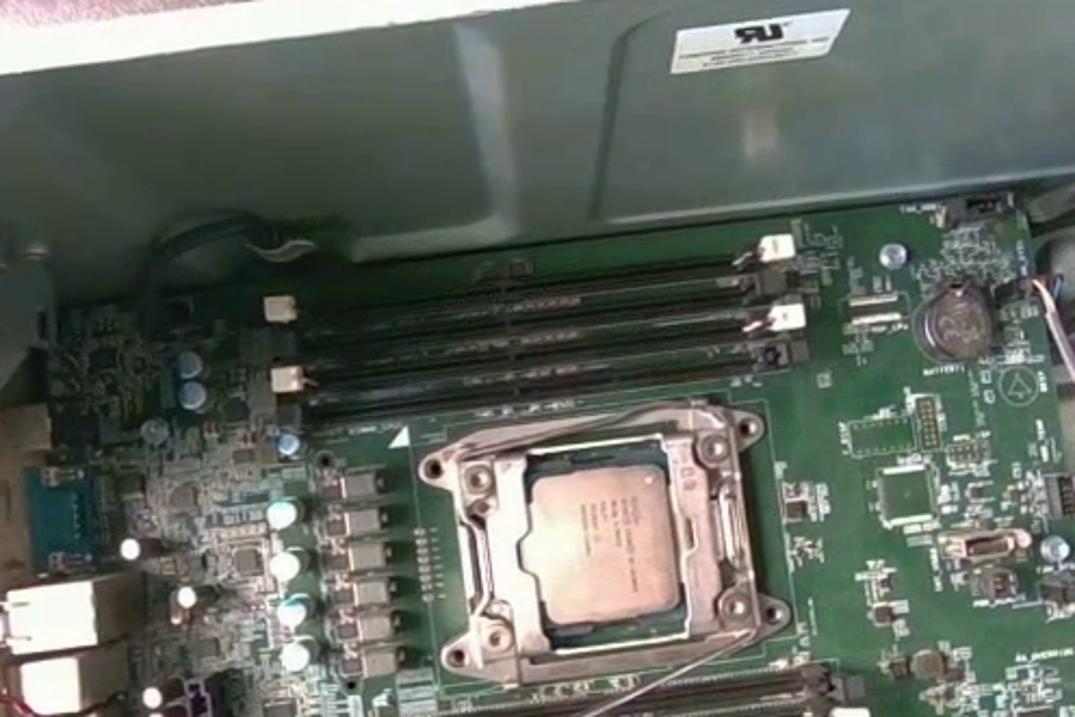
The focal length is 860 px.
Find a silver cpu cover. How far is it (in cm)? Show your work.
Pixel: (603, 542)
Edge pixels: (463, 563), (746, 524)
Apparent span = √((746 − 463)² + (563 − 524)²) = 286 px
Actual span ≈ 8.3 cm
Depth = focal length × actual span ÷ apparent span = 860 × 8.3 ÷ 286 = 25.0 cm
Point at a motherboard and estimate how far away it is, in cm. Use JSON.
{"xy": [729, 481], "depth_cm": 25.2}
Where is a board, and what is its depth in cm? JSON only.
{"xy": [898, 449], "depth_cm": 25.9}
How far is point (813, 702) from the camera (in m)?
0.245
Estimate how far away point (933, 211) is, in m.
0.264
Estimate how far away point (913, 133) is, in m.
0.213
